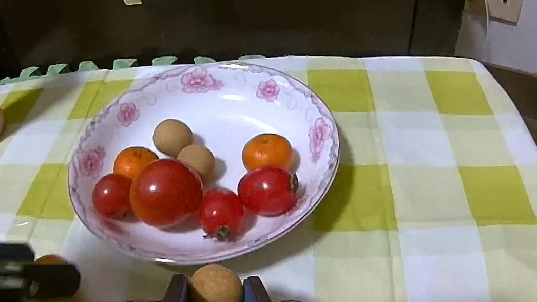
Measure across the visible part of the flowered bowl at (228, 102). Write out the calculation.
Actual size ~ 17.6 cm
Edge pixels: (68, 176), (339, 150)
Apparent size = sqrt((339 - 68)**2 + (176 - 150)**2) = 272 px
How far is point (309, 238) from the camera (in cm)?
22.7
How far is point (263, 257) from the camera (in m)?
0.224
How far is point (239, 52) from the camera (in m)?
0.357
